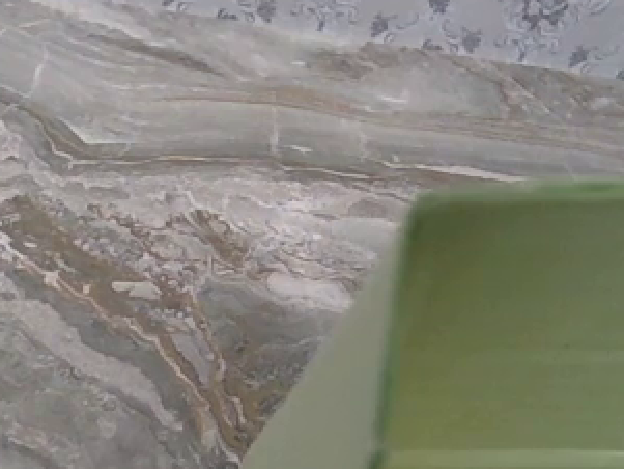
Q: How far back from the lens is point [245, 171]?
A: around 33.4 centimetres
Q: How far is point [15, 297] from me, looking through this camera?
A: around 25.2 centimetres
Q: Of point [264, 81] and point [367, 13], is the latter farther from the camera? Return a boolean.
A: true
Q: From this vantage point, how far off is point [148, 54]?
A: around 38.7 centimetres
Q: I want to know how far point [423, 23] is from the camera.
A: around 47.4 centimetres
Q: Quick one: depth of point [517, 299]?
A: around 8.2 centimetres
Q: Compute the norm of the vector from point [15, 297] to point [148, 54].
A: around 17.1 centimetres
